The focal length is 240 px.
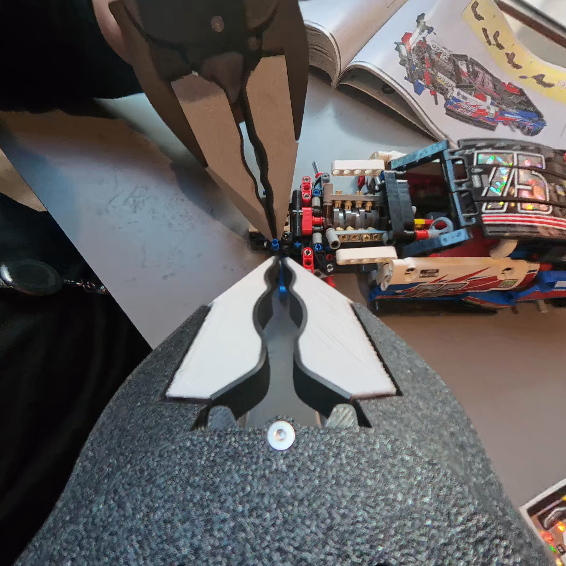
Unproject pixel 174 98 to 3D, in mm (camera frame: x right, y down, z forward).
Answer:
(-57, -96, 123)

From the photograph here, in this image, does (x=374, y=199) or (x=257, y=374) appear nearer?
(x=257, y=374)

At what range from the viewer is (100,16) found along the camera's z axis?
132 mm

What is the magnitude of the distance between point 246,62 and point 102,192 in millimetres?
168

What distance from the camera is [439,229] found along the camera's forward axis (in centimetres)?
16.1

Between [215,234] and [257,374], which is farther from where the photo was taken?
[215,234]

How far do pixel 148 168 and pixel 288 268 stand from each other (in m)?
0.19

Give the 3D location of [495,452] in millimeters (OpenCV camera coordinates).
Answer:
(148, 118, 164)

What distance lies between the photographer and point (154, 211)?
21.1cm

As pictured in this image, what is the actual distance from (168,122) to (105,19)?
71 millimetres

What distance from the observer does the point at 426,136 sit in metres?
0.25

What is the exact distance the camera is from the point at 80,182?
0.709ft

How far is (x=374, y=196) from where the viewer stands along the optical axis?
0.591 feet

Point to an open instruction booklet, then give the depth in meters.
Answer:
(459, 70), 0.255 meters

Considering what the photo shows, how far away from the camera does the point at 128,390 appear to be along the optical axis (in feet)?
0.21

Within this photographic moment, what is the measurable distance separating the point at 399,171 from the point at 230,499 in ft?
0.67

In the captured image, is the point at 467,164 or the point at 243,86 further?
the point at 467,164

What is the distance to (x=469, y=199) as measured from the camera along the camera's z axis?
14.6 cm
